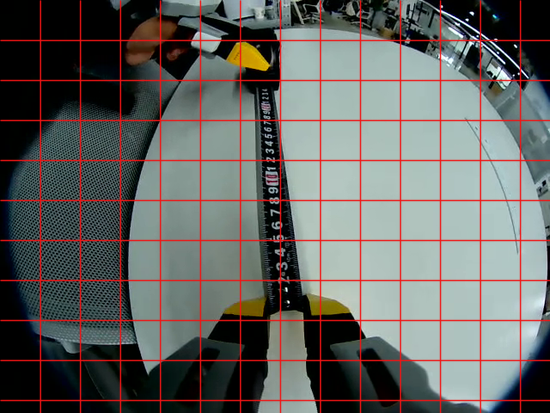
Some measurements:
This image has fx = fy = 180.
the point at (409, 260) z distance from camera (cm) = 12.7
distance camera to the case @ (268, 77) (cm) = 18.4
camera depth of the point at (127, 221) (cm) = 17.3
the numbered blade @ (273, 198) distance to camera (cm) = 13.9
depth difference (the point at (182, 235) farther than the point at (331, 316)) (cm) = 6.9
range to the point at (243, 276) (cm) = 13.3
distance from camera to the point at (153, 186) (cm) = 16.9
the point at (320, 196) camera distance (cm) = 15.2
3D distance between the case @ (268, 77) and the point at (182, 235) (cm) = 20.7
